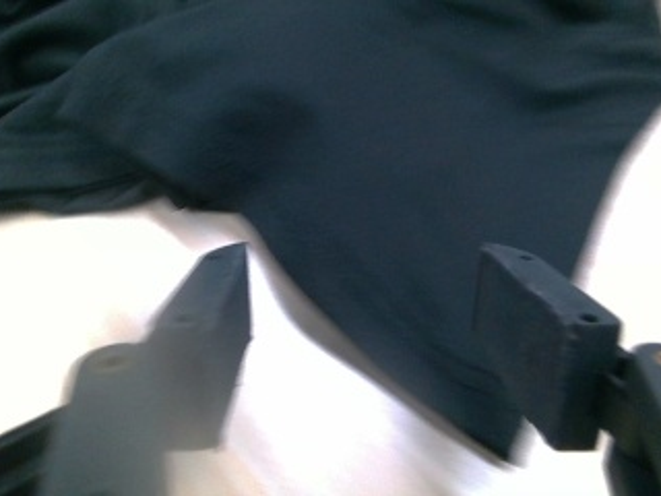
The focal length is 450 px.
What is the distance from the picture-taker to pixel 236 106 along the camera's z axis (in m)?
0.150

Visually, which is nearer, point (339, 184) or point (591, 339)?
point (591, 339)

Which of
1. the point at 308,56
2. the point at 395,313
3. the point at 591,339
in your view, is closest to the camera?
the point at 591,339

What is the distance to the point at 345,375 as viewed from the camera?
128 millimetres

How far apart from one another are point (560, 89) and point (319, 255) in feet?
0.423

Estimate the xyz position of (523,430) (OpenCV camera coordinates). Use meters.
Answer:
(0.046, 0.043, 0.106)

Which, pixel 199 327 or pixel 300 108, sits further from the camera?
pixel 300 108

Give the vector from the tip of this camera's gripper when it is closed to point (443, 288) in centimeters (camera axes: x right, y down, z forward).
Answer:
(2.4, 0.3, 1.3)

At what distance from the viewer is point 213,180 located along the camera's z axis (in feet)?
0.493

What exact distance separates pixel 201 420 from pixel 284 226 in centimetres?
8.5

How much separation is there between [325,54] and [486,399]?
0.432 ft

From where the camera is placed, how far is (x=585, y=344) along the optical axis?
66 millimetres

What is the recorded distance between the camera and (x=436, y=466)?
0.380 feet

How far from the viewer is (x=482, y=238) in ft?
0.461

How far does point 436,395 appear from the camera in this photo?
124 millimetres

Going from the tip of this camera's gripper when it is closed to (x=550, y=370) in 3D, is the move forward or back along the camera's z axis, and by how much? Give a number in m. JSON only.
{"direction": "back", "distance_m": 0.041}

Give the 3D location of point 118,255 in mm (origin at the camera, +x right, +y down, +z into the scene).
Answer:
(-70, 2, 147)

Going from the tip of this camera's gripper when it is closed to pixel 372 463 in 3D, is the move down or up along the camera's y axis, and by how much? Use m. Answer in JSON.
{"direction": "down", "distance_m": 0.047}

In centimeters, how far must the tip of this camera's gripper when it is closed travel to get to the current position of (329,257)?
2.2

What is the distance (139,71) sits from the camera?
151mm

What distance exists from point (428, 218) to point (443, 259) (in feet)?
0.051

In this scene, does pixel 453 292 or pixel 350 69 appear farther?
pixel 350 69

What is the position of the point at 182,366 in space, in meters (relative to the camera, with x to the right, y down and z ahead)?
(-0.022, 0.018, 0.066)

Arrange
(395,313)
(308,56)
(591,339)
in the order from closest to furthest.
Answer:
(591,339)
(395,313)
(308,56)

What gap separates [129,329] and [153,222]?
0.039m

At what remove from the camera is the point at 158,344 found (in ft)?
0.218
